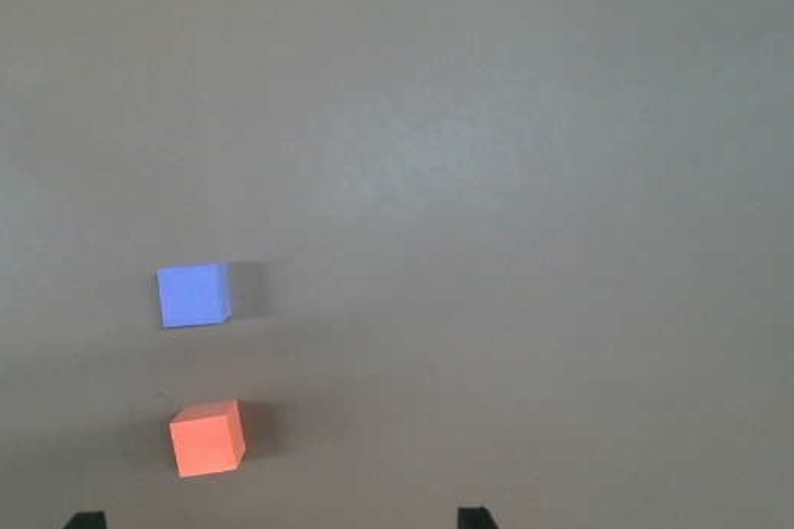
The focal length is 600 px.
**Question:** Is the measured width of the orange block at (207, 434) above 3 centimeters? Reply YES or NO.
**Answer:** YES.

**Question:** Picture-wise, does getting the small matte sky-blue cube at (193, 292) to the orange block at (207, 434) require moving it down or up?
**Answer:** Down.

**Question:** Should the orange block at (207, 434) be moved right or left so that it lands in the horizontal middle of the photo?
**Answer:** Right.

